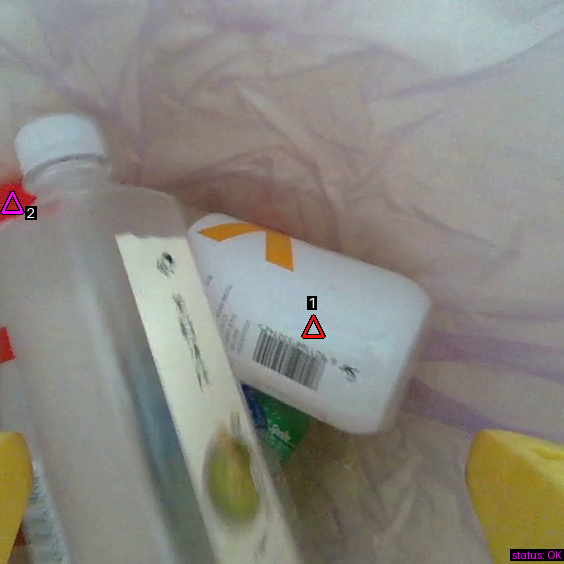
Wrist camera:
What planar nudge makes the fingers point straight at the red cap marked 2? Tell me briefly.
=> Jog 92 mm left and 20 mm up.
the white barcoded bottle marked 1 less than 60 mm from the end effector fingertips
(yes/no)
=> no
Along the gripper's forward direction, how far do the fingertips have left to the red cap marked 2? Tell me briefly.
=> 109 mm in the pointing direction.
